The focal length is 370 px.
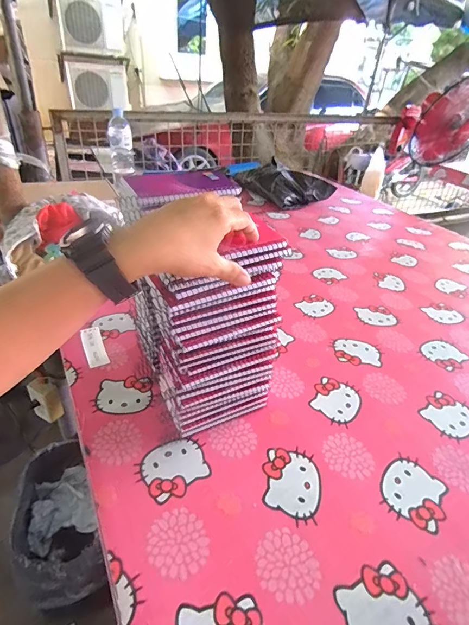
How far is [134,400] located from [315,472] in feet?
0.884

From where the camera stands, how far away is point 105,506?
1.348 feet

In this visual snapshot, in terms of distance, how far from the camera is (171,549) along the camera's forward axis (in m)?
0.379

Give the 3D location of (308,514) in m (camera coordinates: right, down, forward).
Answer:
(0.084, 0.229, 0.416)

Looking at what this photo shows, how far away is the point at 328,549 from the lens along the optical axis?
1.269ft

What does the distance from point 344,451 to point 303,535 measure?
128 mm

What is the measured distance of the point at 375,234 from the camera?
3.768 ft

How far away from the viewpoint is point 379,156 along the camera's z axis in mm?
1877

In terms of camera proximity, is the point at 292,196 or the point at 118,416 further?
the point at 292,196

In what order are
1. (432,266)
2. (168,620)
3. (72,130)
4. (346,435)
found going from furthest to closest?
1. (72,130)
2. (432,266)
3. (346,435)
4. (168,620)

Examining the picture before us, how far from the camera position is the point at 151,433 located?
0.492 meters

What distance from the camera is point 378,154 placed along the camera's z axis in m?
1.875

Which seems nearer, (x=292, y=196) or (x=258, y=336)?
(x=258, y=336)

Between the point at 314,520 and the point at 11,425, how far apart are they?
1380 mm

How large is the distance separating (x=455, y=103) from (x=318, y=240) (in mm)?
1166

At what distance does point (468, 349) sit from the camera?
687 mm

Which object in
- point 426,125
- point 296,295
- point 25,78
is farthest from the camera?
point 426,125

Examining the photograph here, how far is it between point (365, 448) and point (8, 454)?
135.8cm

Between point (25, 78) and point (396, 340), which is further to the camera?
point (25, 78)

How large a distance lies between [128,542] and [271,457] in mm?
189

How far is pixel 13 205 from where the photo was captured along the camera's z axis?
2.620 ft

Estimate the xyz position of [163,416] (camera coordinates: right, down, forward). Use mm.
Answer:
(-100, 146, 515)

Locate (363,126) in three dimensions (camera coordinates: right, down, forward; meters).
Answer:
(0.655, -0.941, 1.859)
